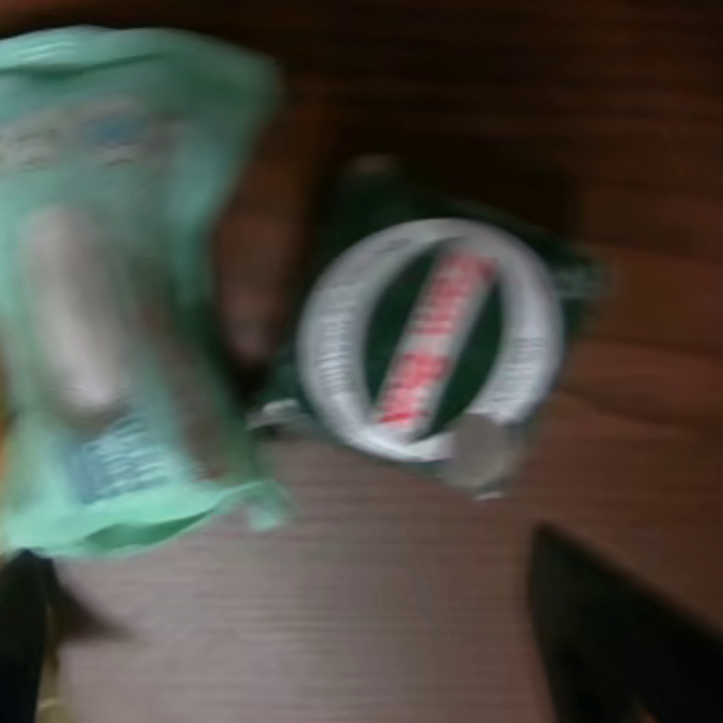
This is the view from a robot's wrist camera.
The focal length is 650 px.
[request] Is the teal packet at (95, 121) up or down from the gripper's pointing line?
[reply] The gripper should go up.
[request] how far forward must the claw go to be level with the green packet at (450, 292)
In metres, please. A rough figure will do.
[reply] I'd say 0.07 metres.
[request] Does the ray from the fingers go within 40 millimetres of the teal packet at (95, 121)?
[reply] No
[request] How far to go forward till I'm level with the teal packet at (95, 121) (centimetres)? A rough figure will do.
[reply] Approx. 6 centimetres.
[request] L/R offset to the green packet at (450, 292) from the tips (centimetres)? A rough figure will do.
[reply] 4 centimetres to the right.
